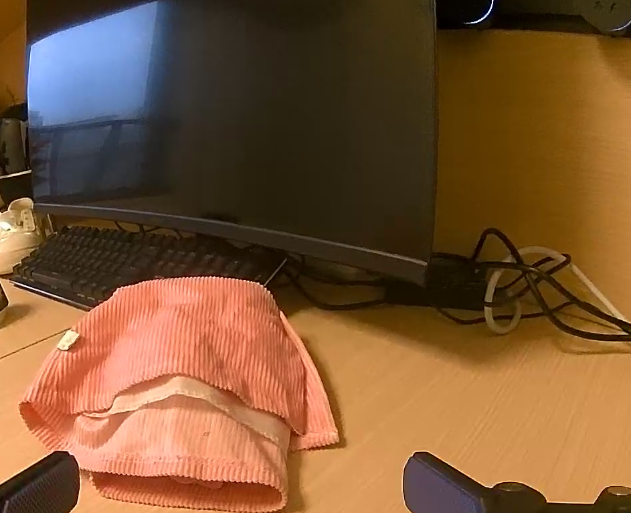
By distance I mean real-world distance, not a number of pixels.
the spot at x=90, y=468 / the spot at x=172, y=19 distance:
44cm.
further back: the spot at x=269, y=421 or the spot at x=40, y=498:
The spot at x=269, y=421.
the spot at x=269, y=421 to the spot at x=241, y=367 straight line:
5cm.
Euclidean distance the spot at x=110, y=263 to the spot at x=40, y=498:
52cm.
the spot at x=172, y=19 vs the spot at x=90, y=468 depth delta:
21cm.
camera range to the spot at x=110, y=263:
58cm.
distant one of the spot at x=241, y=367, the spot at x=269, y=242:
The spot at x=269, y=242.
